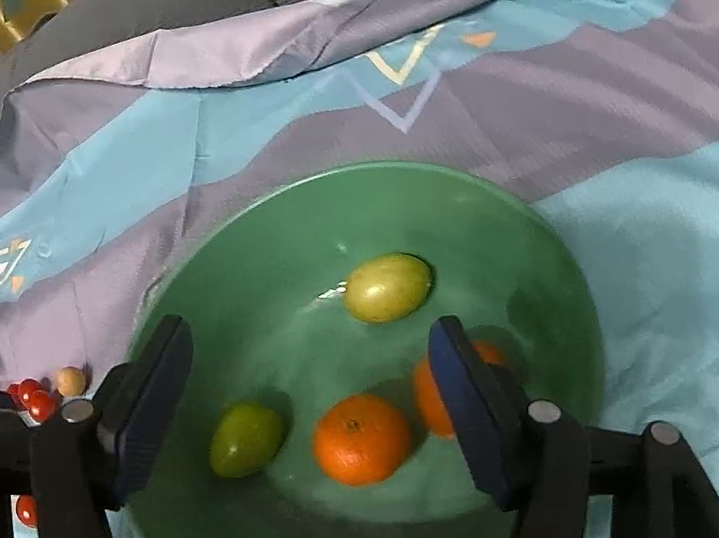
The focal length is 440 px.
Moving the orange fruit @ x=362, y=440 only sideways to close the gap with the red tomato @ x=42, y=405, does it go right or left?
left

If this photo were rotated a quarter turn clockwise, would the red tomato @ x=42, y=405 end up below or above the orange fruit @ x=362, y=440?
above

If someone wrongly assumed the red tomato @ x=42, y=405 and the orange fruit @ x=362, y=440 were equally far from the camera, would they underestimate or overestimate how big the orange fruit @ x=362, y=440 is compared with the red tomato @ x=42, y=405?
overestimate

